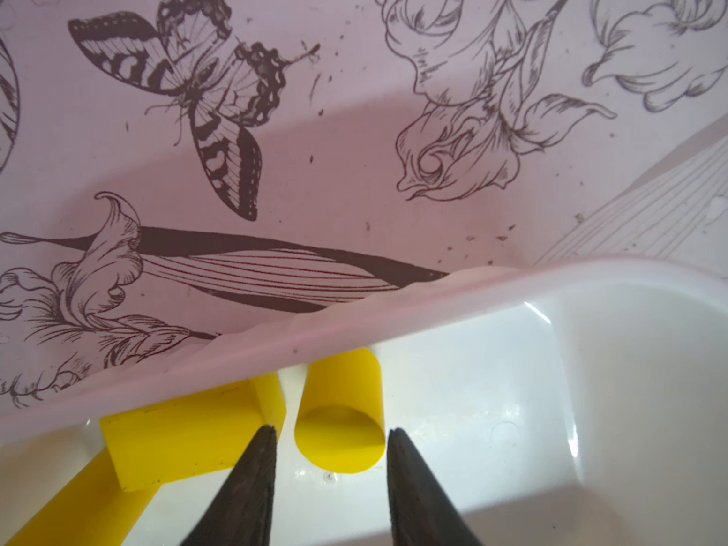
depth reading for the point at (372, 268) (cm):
13.2
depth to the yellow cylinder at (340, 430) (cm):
10.3
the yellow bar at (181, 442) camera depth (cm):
10.4
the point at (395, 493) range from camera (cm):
8.5
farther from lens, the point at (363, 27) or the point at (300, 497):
point at (300, 497)
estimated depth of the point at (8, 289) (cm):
12.2
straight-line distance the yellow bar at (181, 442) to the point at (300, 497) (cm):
6.6
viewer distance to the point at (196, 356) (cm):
13.1
